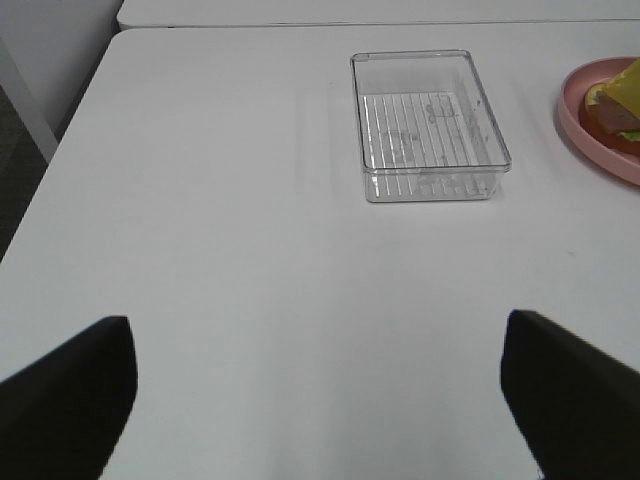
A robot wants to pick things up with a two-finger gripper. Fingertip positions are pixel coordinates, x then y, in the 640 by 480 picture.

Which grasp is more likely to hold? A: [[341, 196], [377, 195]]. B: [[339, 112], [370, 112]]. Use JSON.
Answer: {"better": "B", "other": "finger_hits_object"}

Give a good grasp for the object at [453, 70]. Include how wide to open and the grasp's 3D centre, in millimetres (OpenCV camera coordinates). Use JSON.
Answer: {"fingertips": [[449, 112], [499, 114]], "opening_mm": 52, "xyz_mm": [167, -112, 530]}

